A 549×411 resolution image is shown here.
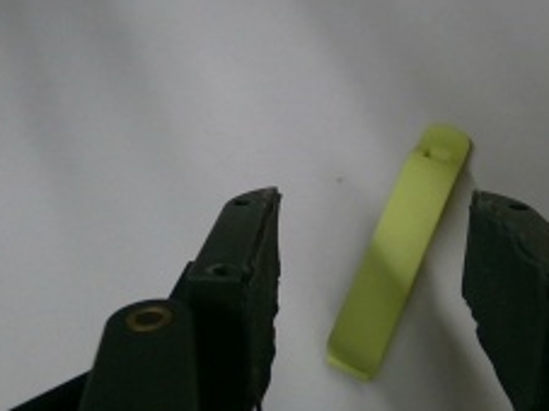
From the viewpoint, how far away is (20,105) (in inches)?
6.92

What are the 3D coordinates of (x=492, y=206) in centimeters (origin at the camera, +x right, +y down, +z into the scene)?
(3.8, 0.0, 8.9)

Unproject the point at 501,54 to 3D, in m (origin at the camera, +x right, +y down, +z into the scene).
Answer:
(0.064, -0.043, 0.142)

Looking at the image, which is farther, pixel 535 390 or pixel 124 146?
pixel 124 146

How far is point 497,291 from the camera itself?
0.08 metres

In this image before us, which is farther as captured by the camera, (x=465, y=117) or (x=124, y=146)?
(x=124, y=146)

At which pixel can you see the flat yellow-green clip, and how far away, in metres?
[400,252], 0.122 metres

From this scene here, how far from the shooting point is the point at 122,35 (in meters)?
0.17

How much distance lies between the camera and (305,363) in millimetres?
131

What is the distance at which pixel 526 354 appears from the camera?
7.3cm

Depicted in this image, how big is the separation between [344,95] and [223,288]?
0.308 ft

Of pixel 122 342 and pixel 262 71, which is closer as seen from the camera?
pixel 122 342

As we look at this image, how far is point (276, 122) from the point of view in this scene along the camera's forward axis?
0.15 meters

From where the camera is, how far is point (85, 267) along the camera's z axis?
6.02 inches

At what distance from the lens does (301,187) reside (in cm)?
14.5

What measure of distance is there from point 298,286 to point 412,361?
0.03 metres

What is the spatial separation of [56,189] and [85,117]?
0.02 meters

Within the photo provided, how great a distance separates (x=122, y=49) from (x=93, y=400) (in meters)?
0.14
